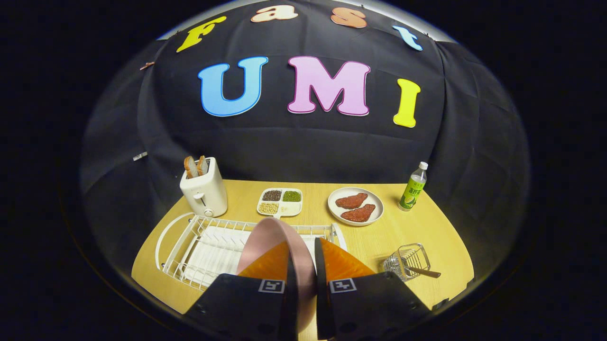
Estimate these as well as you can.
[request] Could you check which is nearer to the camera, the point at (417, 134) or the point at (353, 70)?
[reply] It looks like the point at (353, 70) is nearer.
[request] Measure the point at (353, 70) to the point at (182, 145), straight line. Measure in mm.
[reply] It comes to 858 millimeters.
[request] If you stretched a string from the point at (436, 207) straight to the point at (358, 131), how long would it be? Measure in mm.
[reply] The distance is about 529 millimeters.
